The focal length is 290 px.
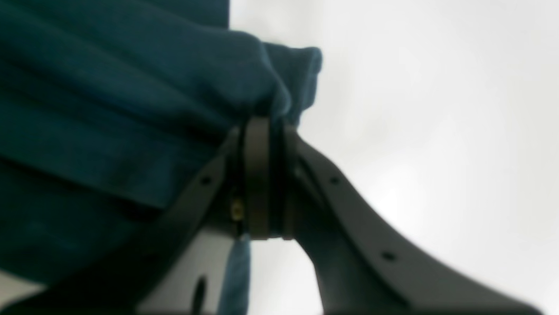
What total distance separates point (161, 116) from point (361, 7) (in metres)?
0.139

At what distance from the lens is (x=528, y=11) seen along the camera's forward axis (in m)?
0.207

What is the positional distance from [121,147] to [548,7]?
297 millimetres

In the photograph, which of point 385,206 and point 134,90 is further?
point 385,206

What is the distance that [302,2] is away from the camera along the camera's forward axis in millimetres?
174

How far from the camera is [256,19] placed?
6.65 inches

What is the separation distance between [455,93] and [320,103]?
0.097 metres

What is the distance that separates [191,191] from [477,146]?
0.211 metres

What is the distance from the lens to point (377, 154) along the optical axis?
0.195m

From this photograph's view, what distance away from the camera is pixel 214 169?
8.8 cm

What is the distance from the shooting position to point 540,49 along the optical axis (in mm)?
212

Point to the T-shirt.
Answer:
[90,94]

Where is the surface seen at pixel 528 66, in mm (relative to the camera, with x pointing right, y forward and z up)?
(179, 211, 66)

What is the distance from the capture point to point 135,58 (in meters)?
0.132

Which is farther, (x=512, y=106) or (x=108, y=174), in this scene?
(x=512, y=106)

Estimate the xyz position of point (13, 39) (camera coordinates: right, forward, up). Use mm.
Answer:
(-116, 120, 51)

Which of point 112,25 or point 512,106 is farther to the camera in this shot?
point 512,106

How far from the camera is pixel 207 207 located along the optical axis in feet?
0.238
